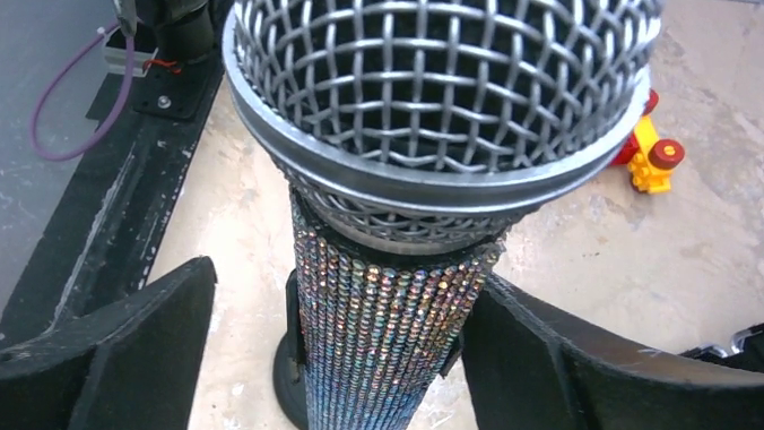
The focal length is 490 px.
How far sideways must you move the gripper to be aligned with the silver microphone at <436, 51>?
1.3 centimetres right
Compute the depth of the silver microphone at <436, 51> in camera coordinates.
5.6 centimetres
